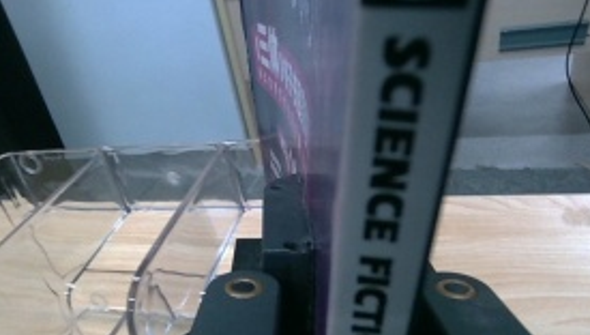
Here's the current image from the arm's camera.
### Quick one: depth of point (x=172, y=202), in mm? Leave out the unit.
279

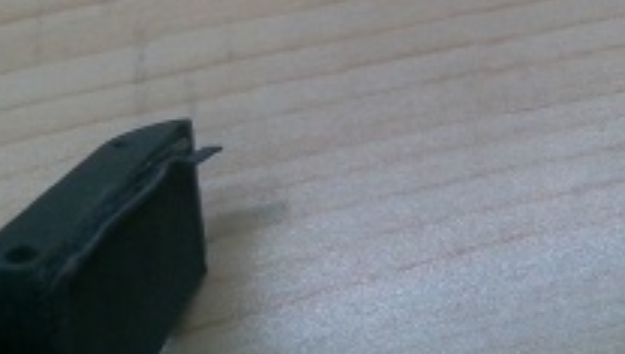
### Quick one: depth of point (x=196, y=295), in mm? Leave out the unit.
109

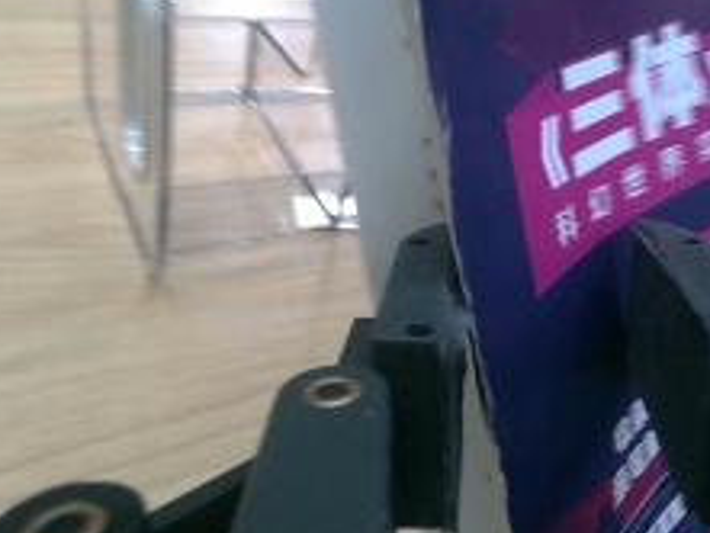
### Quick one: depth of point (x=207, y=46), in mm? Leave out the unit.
420

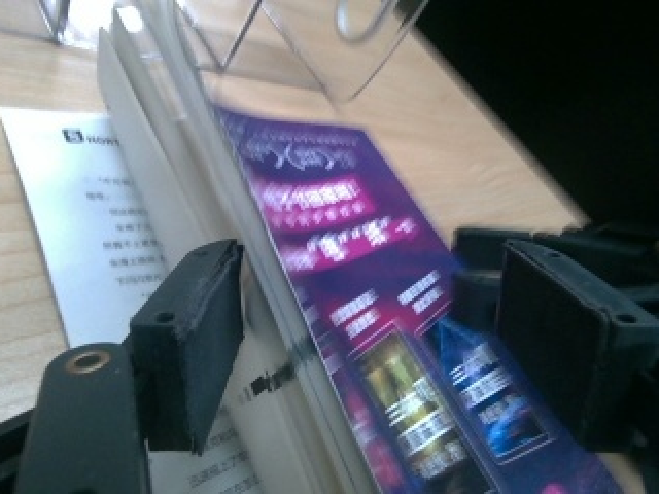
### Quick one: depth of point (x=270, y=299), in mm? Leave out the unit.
100

